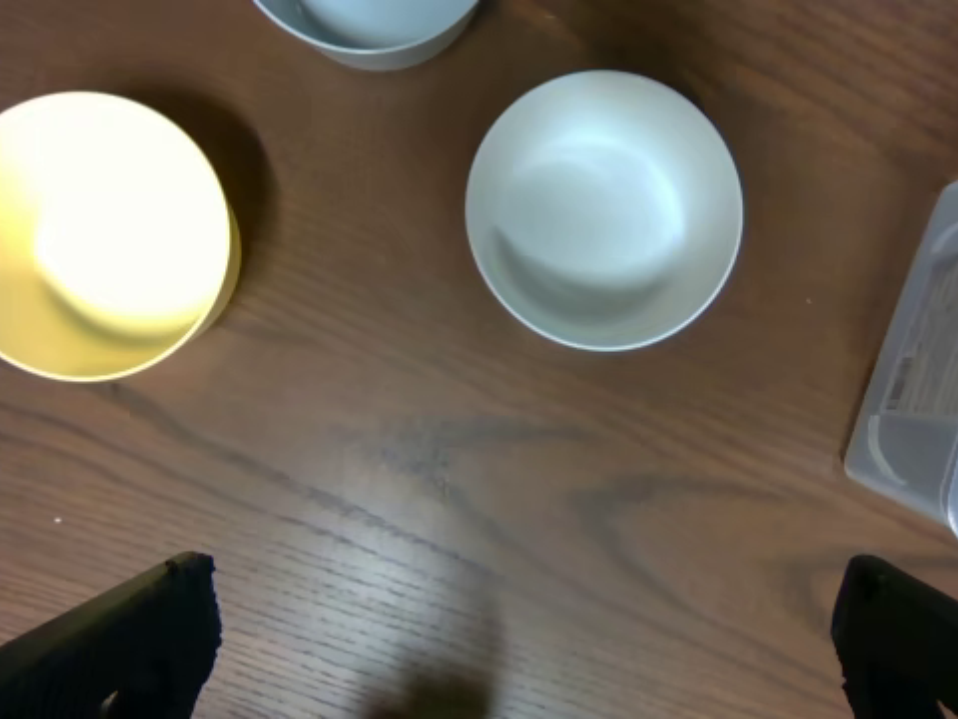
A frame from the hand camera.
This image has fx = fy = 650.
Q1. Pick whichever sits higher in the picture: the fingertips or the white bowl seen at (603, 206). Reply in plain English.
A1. In the picture, the white bowl seen at (603, 206) appears higher than the fingertips.

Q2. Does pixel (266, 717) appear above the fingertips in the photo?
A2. No.

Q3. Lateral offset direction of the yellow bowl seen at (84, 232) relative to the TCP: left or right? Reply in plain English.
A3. Horizontally, the yellow bowl seen at (84, 232) is offset from the gripper to the left.

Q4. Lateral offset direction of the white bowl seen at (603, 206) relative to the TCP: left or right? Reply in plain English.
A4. Horizontally, the white bowl seen at (603, 206) is offset from the gripper to the right.

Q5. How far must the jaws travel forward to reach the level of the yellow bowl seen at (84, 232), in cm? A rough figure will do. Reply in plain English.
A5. For the fingertips to be even with the yellow bowl seen at (84, 232), the arm must advance 23 centimeters.

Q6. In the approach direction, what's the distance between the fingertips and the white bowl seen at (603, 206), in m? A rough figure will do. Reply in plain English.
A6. For the fingertips to be even with the white bowl seen at (603, 206), the arm must advance 0.25 meters.

